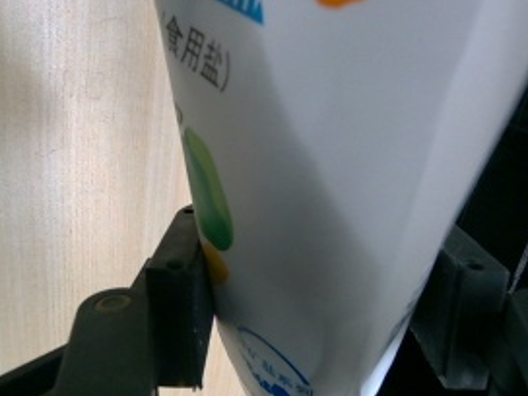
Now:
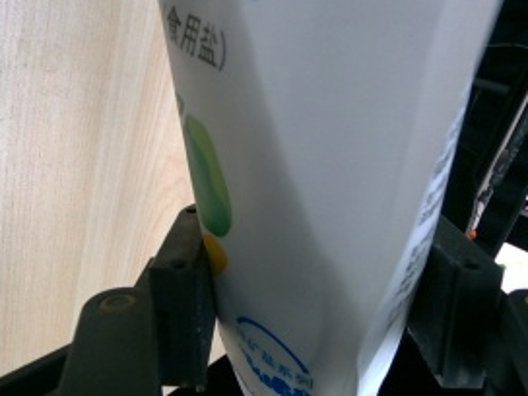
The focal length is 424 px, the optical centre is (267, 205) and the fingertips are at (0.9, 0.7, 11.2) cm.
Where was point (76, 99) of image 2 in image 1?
[122, 123]
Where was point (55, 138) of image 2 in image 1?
[105, 163]
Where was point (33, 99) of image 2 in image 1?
[82, 128]
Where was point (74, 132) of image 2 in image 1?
[123, 156]
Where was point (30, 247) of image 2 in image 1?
[90, 272]
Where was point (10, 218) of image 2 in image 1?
[70, 246]
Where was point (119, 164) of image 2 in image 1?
[168, 182]
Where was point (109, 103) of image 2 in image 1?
[154, 123]
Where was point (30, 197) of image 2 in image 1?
[86, 223]
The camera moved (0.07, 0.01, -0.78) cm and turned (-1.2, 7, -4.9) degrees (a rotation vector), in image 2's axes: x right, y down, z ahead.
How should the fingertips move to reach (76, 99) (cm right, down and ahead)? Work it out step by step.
Same point in image 1: (122, 123)
Lens distortion: small
Without the rotation = (122, 123) rotated by (1.2, -7, 4.9) degrees = (69, 94)
Shift in x = 69 − 76 = -7 px, too small to triangulate
Depth ≈ 19.4 cm
Right of the camera = (x − centre x) × depth ÷ focal length = (76 − 267) × 19.4 ÷ 424 = -8.7 cm
Down from the camera = (y − centre y) × depth ÷ focal length = (99 − 205) × 19.4 ÷ 424 = -4.8 cm
From the fingertips = (right, down, depth) − fingertips = (-8.7, -4.8, 19.4) − (0.9, 0.7, 11.2) = (-9.6, -5.5, 8.2) cm
If I closed now, would that point be between the fingertips? no
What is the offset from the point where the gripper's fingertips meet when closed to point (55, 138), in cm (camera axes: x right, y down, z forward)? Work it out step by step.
Same point in image 1: (105, 163)
Lens distortion: small
Without the rotation = (105, 163) rotated by (1.2, -7, 4.9) degrees = (47, 135)
Shift in x = 47 − 55 = -8 px, too small to triangulate
Depth ≈ 19.3 cm
Right of the camera = (x − centre x) × depth ÷ focal length = (55 − 267) × 19.3 ÷ 424 = -9.7 cm
Down from the camera = (y − centre y) × depth ÷ focal length = (138 − 205) × 19.3 ÷ 424 = -3.0 cm
From the fingertips = (right, down, depth) − fingertips = (-9.7, -3.0, 19.3) − (0.9, 0.7, 11.2) = (-10.6, -3.7, 8.1) cm
If I closed now, would that point be between the fingertips? no
